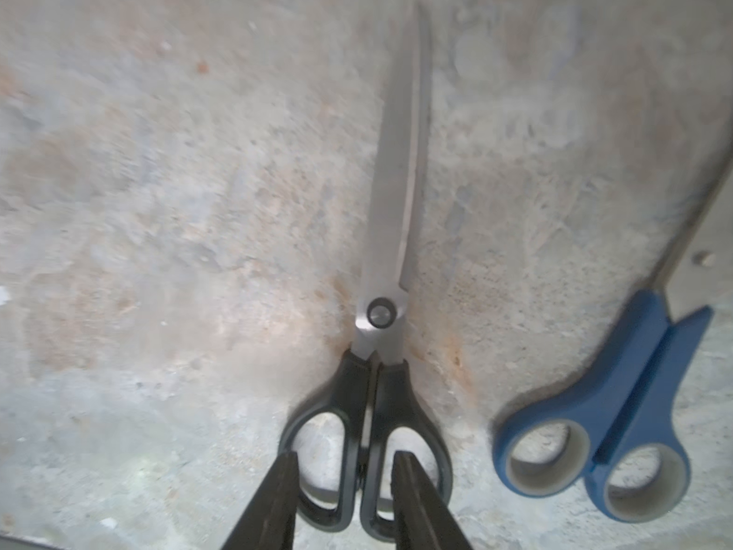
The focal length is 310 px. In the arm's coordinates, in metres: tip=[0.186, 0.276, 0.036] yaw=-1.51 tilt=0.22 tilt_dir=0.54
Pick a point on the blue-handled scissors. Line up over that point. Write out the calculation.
Blue-handled scissors: pixel (614, 411)
Spot straight below the gripper: (354, 421)
Offset right in the picture ≈ 0.087 m
Offset up in the picture ≈ 0.008 m
Picture right, in the arm's axes = (cos(yaw), sin(yaw)) = (cos(-1.51), sin(-1.51)) = (0.061, -0.998)
Picture up, in the arm's axes = (-sin(yaw), cos(yaw)) = (0.998, 0.061)
Move = offset right · picture right + offset up · picture up = 0.087 · (0.061, -0.998) + 0.008 · (0.998, 0.061) = (0.013, -0.086) m
New position = tip + move = (0.186, 0.276) + (0.013, -0.086) = (0.199, 0.190) m
Length of the move = √(0.013² + (-0.086)²) = 0.087 m
Lined up before moving (within 0.02 m)? 0.087 ≥ 0.02, so no
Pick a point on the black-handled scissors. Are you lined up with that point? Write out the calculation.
Black-handled scissors: pixel (369, 383)
Spot straight below the gripper: (354, 421)
Offset right in the picture ≈ 0.005 m
Offset up in the picture ≈ 0.013 m
Picture right, in the arm's axes = (cos(yaw), sin(yaw)) = (cos(-1.51), sin(-1.51)) = (0.061, -0.998)
Picture up, in the arm's axes = (-sin(yaw), cos(yaw)) = (0.998, 0.061)
Move = offset right · picture right + offset up · picture up = 0.005 · (0.061, -0.998) + 0.013 · (0.998, 0.061) = (0.013, -0.004) m
New position = tip + move = (0.186, 0.276) + (0.013, -0.004) = (0.199, 0.272) m
Length of the move = √(0.013² + (-0.004)²) = 0.014 m
Lined up (within 0.02 m)? 0.014 < 0.02, so yes
